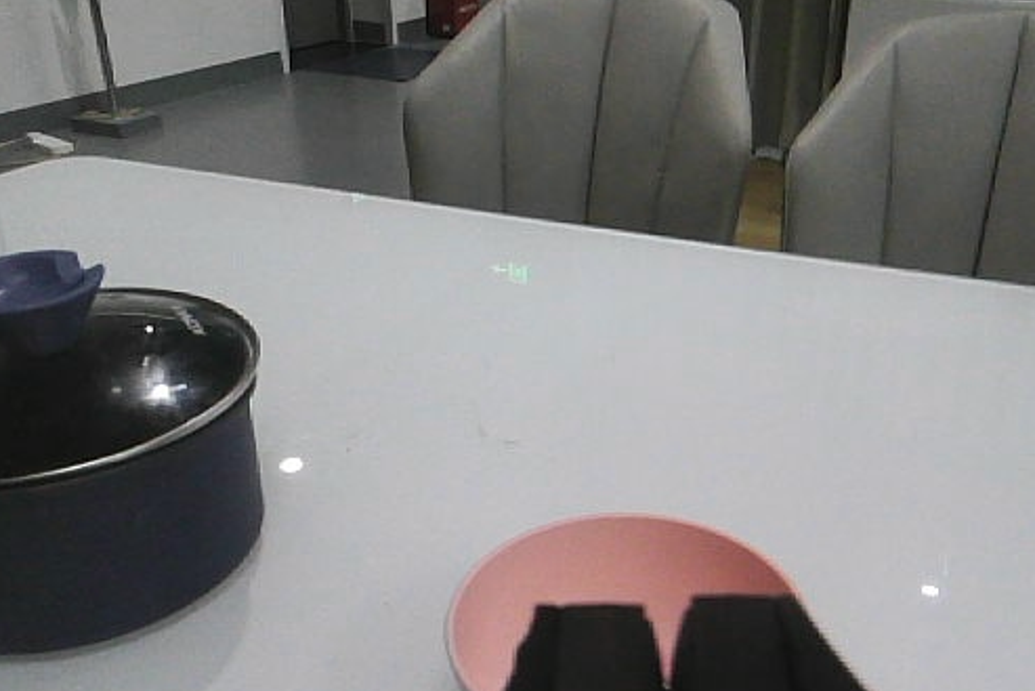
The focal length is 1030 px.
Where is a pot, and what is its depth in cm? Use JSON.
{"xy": [118, 477], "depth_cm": 40.9}
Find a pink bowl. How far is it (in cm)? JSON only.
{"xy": [651, 561], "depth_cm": 44.0}
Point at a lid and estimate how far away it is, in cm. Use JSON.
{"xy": [160, 362], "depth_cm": 46.3}
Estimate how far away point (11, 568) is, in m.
0.408
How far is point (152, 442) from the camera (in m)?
0.417
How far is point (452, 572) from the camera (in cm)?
49.3
